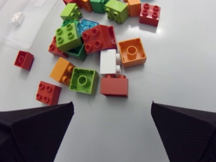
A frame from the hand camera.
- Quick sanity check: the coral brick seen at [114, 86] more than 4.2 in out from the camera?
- yes
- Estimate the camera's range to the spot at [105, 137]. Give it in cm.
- 16.1 cm
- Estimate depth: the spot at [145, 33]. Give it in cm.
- 18.3 cm
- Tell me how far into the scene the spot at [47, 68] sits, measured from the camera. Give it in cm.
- 20.2 cm
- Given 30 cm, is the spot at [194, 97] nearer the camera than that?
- yes
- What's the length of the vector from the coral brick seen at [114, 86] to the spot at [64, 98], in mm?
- 87 mm
